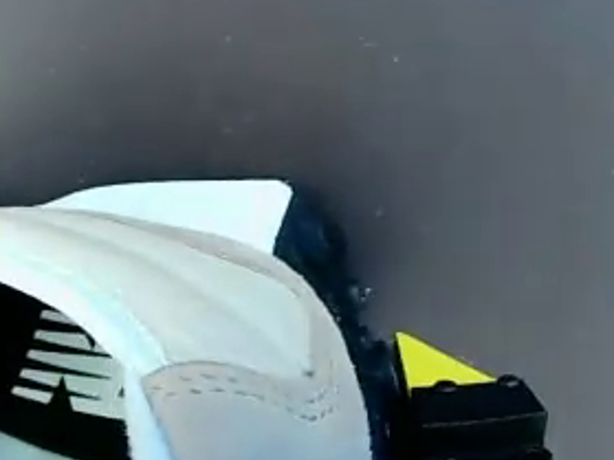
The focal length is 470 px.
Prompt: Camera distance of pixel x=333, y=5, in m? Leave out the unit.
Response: 0.137

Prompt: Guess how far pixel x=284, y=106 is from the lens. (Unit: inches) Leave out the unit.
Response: 5.6

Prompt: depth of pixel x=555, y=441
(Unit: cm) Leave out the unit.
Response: 15.3

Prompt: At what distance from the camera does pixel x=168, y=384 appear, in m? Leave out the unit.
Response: 0.059

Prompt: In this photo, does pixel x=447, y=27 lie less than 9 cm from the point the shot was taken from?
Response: no

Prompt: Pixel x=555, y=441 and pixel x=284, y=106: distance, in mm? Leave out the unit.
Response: 163

